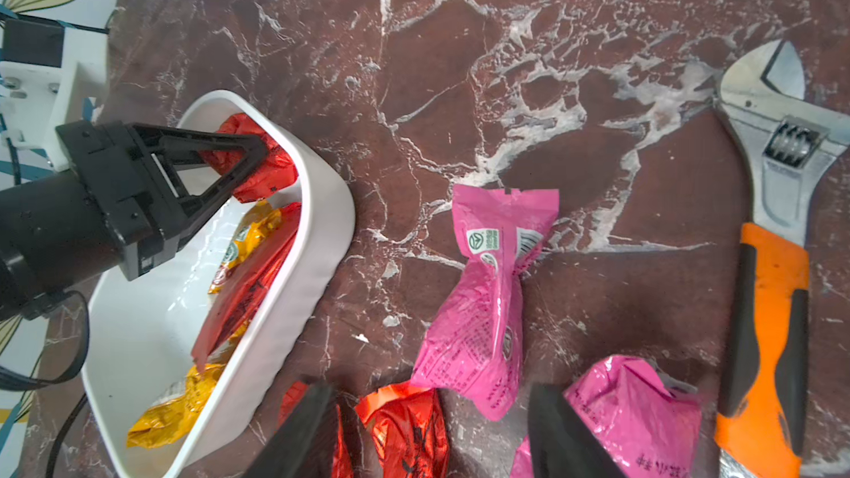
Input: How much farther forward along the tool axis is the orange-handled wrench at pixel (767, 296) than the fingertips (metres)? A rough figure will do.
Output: 0.07 m
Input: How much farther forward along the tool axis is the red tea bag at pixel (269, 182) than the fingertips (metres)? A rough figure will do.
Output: 0.18 m
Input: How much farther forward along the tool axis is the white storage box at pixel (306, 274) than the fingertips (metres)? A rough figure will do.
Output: 0.13 m
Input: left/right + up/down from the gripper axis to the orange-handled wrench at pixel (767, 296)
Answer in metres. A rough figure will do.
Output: right: 0.15 m, down: 0.03 m
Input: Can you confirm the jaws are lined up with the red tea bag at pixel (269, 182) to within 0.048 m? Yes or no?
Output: no
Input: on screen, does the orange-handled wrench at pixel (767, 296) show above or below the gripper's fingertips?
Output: above
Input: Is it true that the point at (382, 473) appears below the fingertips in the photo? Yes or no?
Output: yes
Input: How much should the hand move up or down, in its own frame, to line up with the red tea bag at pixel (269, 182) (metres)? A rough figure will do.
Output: down: 0.03 m
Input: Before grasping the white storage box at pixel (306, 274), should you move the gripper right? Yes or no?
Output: no
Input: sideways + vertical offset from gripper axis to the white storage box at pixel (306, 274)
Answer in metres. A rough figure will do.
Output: left: 0.08 m, down: 0.07 m
